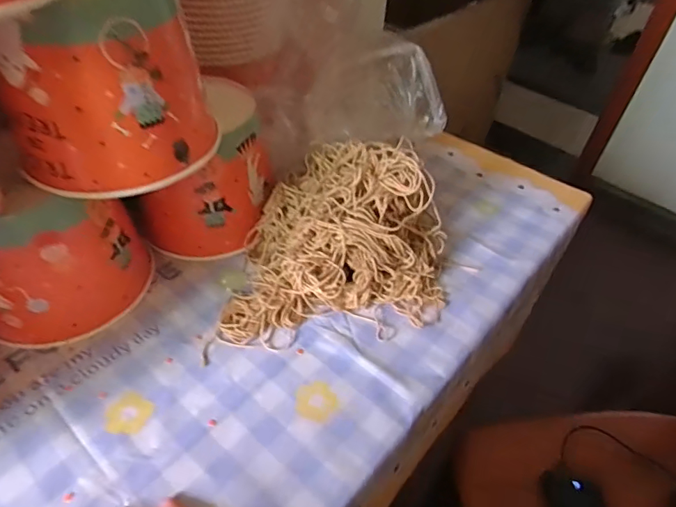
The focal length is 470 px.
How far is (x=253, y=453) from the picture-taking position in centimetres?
35.6

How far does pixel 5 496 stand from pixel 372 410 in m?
0.27

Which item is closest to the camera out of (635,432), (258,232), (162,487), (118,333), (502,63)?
(162,487)

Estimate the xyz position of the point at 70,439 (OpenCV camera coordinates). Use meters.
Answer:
(-0.203, 0.142, 0.356)

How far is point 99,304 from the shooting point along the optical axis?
0.42 m

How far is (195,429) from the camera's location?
36.6cm

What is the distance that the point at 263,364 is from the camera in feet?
1.35

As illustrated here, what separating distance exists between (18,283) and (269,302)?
0.20 m

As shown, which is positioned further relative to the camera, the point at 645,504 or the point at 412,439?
the point at 645,504

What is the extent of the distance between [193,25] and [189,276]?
271 millimetres

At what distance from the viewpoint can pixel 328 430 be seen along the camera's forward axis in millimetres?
371

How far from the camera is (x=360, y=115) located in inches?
22.68

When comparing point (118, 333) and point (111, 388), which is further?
point (118, 333)

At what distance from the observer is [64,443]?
0.35 m

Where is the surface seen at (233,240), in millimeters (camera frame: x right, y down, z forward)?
(-110, -14, 495)

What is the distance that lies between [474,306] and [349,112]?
0.28 metres

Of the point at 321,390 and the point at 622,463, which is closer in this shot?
the point at 321,390

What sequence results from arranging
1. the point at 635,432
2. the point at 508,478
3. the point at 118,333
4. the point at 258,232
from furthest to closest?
the point at 635,432, the point at 508,478, the point at 258,232, the point at 118,333

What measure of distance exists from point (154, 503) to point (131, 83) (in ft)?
0.95

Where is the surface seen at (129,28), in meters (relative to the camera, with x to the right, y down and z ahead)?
(-0.135, -0.146, 0.303)

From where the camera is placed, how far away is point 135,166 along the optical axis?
0.35m

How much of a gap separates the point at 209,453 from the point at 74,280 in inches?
7.13

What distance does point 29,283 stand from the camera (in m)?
0.37
